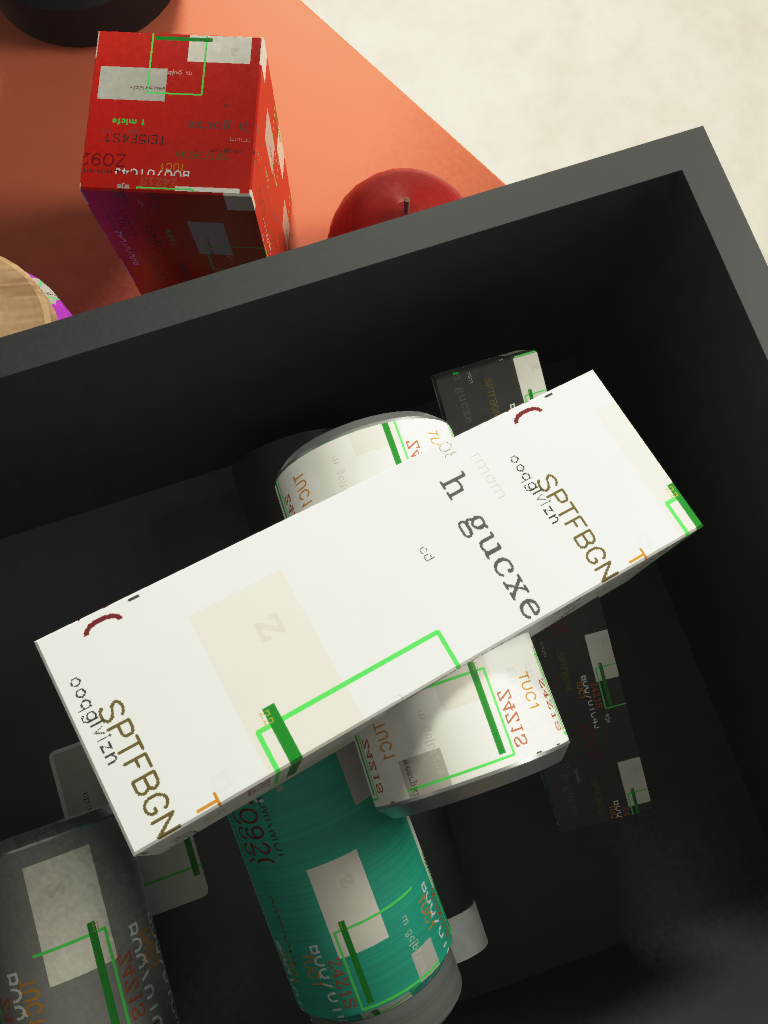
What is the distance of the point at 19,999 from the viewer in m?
0.334

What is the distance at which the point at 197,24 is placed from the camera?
50.1cm

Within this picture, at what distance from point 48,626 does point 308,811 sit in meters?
0.192

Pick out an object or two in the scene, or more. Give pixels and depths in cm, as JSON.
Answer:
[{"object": "box", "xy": [356, 608], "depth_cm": 25.7}]

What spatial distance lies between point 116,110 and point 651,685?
34.9cm

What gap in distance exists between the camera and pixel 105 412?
330 mm

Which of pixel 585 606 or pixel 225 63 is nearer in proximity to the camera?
pixel 585 606

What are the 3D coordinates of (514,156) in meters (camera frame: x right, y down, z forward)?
(0.174, -0.475, 1.164)

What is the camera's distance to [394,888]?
12.23 inches

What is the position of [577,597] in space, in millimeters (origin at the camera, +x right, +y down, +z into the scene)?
(60, 26, 268)

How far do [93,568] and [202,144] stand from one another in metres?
0.207

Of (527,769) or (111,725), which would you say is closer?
(111,725)

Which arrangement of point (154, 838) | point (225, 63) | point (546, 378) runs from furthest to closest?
1. point (546, 378)
2. point (225, 63)
3. point (154, 838)

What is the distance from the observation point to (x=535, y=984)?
386mm

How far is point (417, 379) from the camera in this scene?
41.2cm

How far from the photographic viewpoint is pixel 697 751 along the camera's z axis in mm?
418

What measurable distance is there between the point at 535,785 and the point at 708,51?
3.798 feet

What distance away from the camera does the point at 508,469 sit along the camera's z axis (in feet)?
0.920
